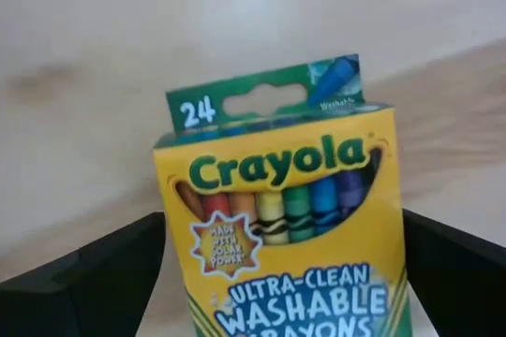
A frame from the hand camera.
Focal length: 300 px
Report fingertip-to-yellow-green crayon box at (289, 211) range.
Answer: ~2.3 cm
